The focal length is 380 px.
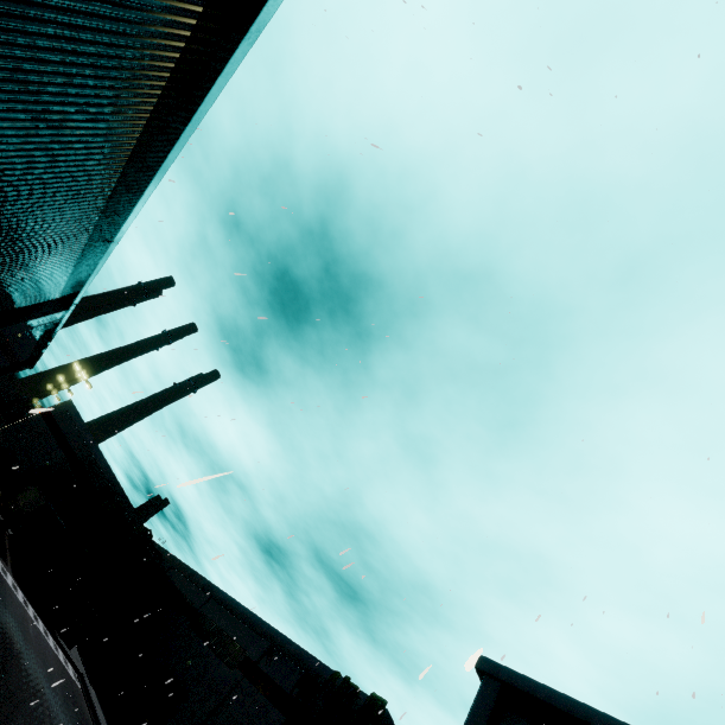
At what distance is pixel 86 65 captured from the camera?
193 cm

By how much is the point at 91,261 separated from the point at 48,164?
6.92ft

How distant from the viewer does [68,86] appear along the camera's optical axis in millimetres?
2013

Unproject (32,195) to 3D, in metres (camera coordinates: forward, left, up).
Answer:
(2.91, 2.60, 1.32)

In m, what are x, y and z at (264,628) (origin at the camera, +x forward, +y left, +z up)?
(30.39, 7.94, -21.11)

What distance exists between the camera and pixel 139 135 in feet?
8.92

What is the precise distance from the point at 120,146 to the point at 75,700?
35.2 metres

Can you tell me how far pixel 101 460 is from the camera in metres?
49.6

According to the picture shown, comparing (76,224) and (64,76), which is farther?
(76,224)

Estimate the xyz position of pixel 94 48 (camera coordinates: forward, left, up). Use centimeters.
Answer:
(185, 135, 158)

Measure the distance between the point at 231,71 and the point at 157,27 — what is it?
15.3 inches

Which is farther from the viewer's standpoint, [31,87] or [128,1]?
[31,87]

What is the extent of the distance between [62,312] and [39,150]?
4.91 m

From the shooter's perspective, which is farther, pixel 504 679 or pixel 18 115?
pixel 504 679

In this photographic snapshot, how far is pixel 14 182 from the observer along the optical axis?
2.65m

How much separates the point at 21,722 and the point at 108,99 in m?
21.7

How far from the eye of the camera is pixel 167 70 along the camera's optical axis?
2.20 meters

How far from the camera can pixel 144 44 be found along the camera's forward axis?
76.8 inches

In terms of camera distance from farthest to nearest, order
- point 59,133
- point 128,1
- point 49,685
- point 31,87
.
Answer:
point 49,685, point 59,133, point 31,87, point 128,1

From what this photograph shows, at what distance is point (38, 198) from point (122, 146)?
91 centimetres

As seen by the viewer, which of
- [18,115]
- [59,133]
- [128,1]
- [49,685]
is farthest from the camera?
[49,685]

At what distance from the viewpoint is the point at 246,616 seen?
32303mm

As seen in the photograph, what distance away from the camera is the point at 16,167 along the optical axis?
2505 mm
